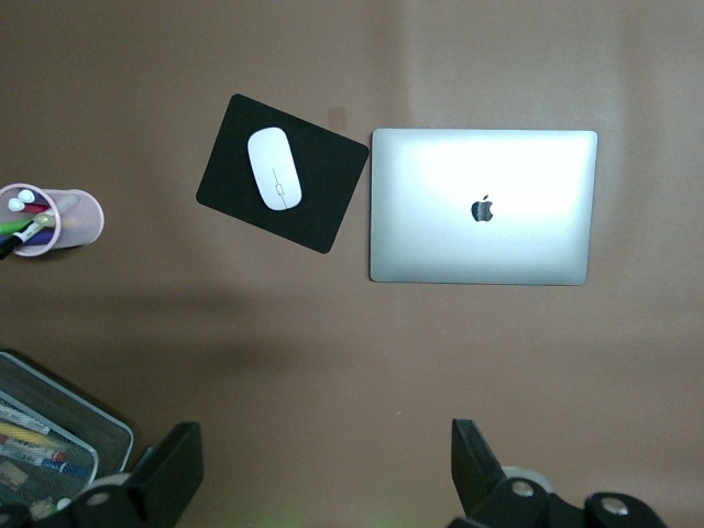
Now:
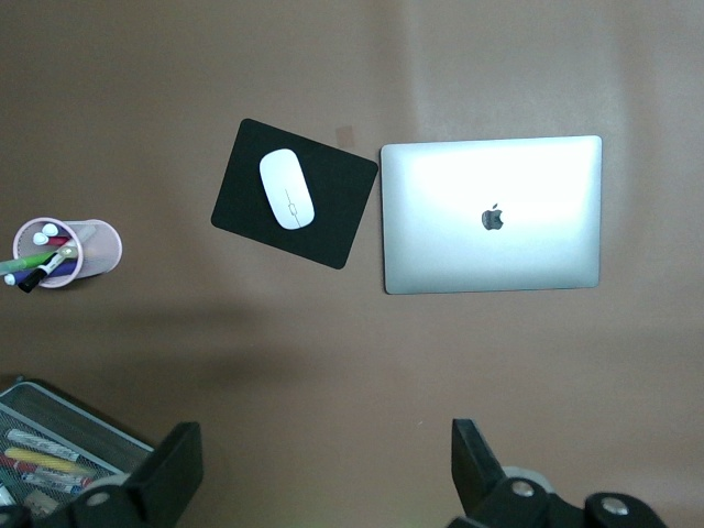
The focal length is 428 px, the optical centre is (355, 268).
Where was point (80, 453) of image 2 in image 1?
[52, 428]
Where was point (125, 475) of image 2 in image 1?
[97, 451]
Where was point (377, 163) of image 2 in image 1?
[368, 147]
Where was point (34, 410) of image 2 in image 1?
[6, 382]
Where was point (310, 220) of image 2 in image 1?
[297, 202]
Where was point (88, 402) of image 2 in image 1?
[63, 375]
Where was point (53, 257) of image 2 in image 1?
[29, 225]
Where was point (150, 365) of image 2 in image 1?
[128, 342]
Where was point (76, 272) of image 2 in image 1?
[53, 242]
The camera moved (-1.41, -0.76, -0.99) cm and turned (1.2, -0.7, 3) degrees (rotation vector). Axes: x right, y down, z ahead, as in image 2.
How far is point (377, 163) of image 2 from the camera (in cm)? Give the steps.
Same point in image 1: (368, 147)
Lens distortion: small
Without the rotation = (368, 147) rotated by (-1.2, 0.7, -3) degrees = (367, 156)
Shift in x = 367 - 377 = -10 px
Pixels from centre = 367 - 355 = 12 px
Depth = (focal length * move right - pixels from centre * move ahead) / shift = (428 * (-1.41) - 12 * (-0.99)) / (-10) = (-603.48 - (-11.88)) / (-10) = -591.6 / (-10) = 59.2 cm
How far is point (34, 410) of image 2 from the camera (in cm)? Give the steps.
Same point in image 1: (6, 382)
Lens distortion: small
Without the rotation = (6, 382) rotated by (-1.2, 0.7, -3) degrees = (19, 408)
Shift in x = 19 - 34 = -15 px
Pixels from centre = 19 - 355 = -336 px
Depth = (focal length * move right - pixels from centre * move ahead) / shift = (428 * (-1.41) - (-336) * (-0.99)) / (-15) = (-603.48 - 332.64) / (-15) = -936.12 / (-15) = 62.4 cm
